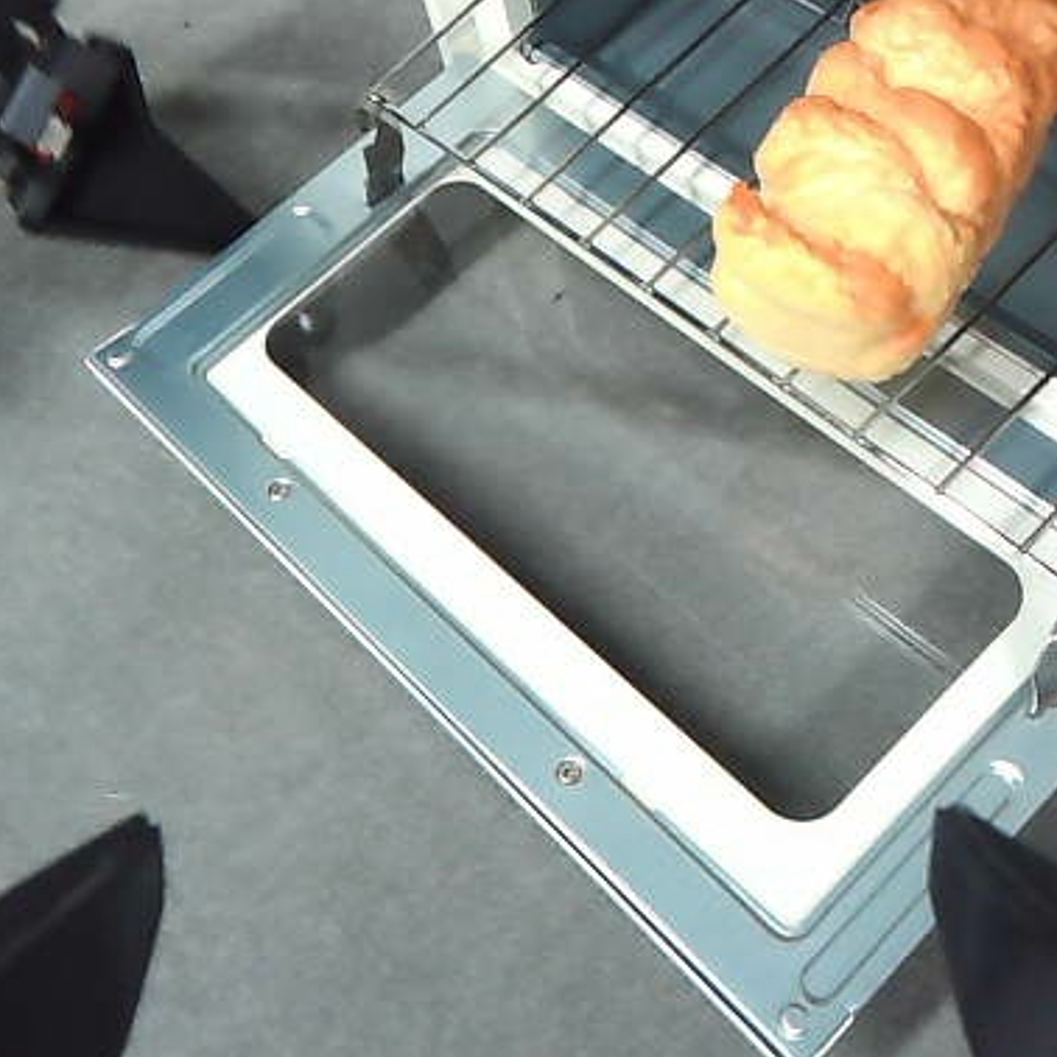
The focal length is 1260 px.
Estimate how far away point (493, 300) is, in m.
0.436
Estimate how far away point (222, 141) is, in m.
0.492
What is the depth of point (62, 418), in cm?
44.3
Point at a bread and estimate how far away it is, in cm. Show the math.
Pixel: (896, 169)
Opposite edges: (803, 95), (1002, 220)
Apparent span = √((1002 - 803)² + (220 - 95)²) = 235 px
Real span ≈ 5.3 cm
Distance = focal length · real span / apparent span = 1260 · 5.3 / 235 = 28.4 cm
